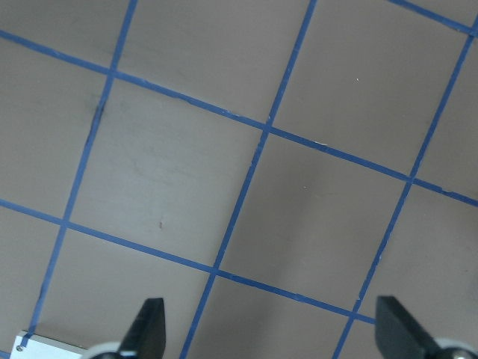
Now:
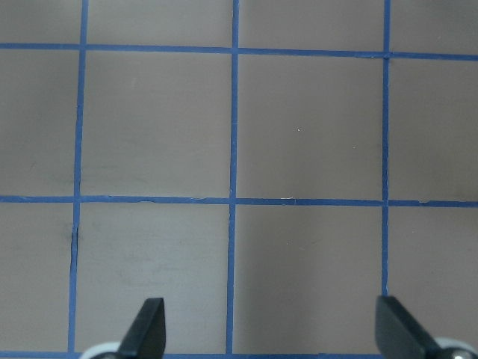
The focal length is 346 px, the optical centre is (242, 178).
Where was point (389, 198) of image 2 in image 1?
[416, 176]
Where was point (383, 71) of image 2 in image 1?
[462, 48]
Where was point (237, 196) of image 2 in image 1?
[273, 125]
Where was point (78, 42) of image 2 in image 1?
out of view
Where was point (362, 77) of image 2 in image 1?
[440, 47]
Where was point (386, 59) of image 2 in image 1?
[471, 37]
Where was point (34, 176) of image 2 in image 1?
[73, 33]
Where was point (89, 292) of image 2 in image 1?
[100, 170]
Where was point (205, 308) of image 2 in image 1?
[206, 221]
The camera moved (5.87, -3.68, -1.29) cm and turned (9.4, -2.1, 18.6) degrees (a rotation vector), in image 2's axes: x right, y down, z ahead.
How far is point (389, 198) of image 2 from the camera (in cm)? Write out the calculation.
Same point in image 1: (416, 176)
Lens distortion: small
Without the rotation = (416, 176) rotated by (-9.4, 2.1, -18.6) degrees = (431, 174)
Disparity in x = 431 - 389 = 42 px
Pixels from centre = 431 - 242 = 189 px
Depth = (focal length × move right - pixels from centre × move ahead) / disparity = (346 × 5.87 - 189 × (-1.29)) / 42 = (2031.02 - (-243.81)) / 42 = 2274.83 / 42 = 54.2 cm
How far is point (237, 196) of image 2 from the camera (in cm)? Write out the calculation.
Same point in image 1: (273, 125)
Lens distortion: small
Without the rotation = (273, 125) rotated by (-9.4, 2.1, -18.6) degrees = (276, 172)
Disparity in x = 276 - 237 = 39 px
Pixels from centre = 276 - 242 = 34 px
Depth = (focal length × move right - pixels from centre × move ahead) / disparity = (346 × 5.87 - 34 × (-1.29)) / 39 = (2031.02 - (-43.86)) / 39 = 2074.88 / 39 = 53.2 cm
